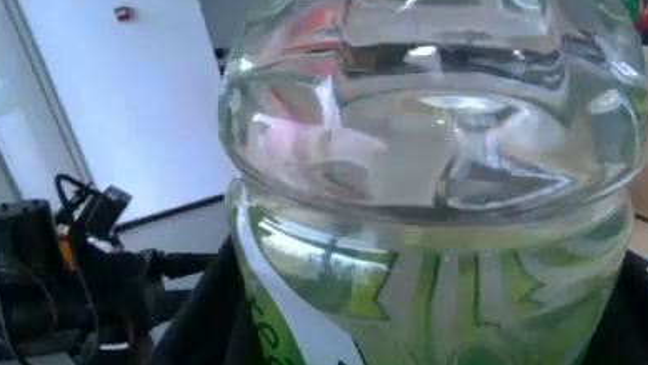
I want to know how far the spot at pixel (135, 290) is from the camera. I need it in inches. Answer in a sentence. The distance from the camera to the spot at pixel (135, 290) is 20.6 inches.
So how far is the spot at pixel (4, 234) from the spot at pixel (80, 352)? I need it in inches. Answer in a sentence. The vector from the spot at pixel (4, 234) to the spot at pixel (80, 352) has a length of 4.6 inches.
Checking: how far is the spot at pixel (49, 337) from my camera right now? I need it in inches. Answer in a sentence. The estimated depth of the spot at pixel (49, 337) from the camera is 19.3 inches.
